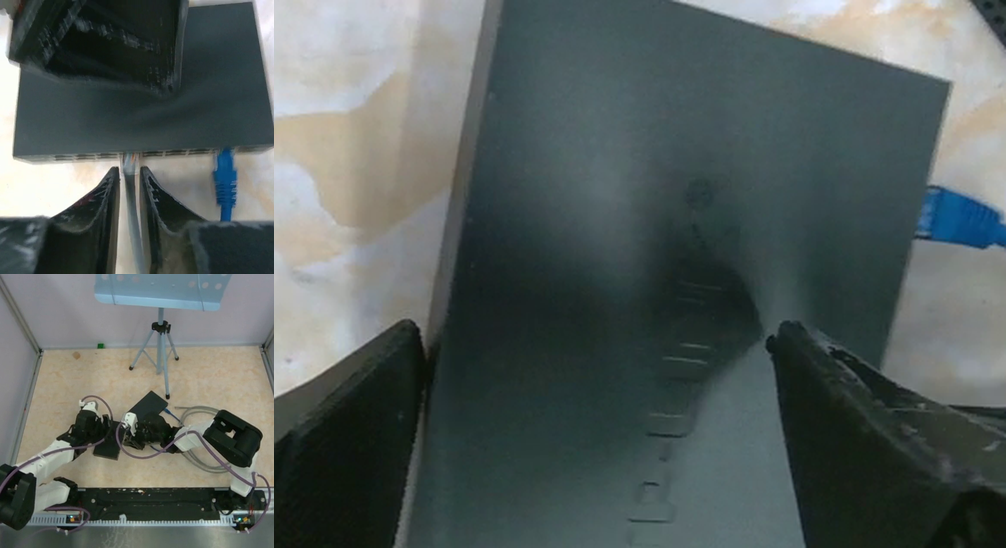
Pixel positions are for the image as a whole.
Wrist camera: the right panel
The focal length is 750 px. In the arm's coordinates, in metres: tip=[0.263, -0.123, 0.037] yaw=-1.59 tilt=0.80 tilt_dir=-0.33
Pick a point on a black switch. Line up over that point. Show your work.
Black switch: at (635, 262)
Where the gripper would land: (601, 341)
Error right in the image: about 0.006 m
Error up in the image: about 0.016 m
Image right, in the arm's axes = (cos(yaw), sin(yaw)) = (cos(-1.59), sin(-1.59)) = (-0.019, -1.000)
Image up, in the arm's axes = (-sin(yaw), cos(yaw)) = (1.000, -0.019)
Move = error right * image right + error up * image up = 0.006 * (-0.019, -1.000) + 0.016 * (1.000, -0.019) = (0.016, -0.006) m
Goal = tip + move = (0.263, -0.123) + (0.016, -0.006) = (0.279, -0.129) m
Distance to move = sqrt(0.016^2 + (-0.006)^2) = 0.017 m
Lined up before moving (within 0.02 m)? 0.017 < 0.02, so yes
